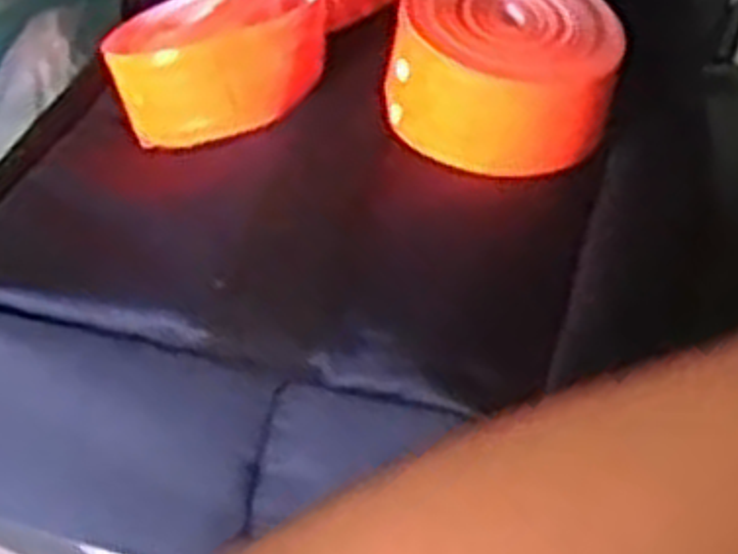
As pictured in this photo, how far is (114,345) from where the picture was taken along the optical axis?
0.314m

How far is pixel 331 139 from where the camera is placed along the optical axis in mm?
365

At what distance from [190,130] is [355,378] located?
98mm

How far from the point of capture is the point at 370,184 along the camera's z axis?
0.347 metres

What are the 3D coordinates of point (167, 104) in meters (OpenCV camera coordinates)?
(-0.049, -0.042, 0.373)

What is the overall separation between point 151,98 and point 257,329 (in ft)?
0.280

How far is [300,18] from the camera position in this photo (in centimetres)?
37.2

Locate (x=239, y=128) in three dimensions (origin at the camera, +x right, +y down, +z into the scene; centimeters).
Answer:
(-3.2, -3.7, 37.6)

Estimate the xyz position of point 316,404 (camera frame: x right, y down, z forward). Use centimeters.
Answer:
(-1.1, 2.5, 30.7)

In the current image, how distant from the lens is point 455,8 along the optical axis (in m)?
0.364

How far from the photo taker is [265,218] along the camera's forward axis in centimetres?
34.6

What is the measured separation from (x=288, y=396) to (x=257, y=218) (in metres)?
0.054

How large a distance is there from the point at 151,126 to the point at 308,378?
0.100 m

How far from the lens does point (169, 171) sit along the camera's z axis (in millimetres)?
375

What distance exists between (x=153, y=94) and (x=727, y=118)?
182mm

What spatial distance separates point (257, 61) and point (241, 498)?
11.3cm

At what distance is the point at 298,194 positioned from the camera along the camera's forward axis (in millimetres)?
351

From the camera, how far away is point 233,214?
0.352 meters
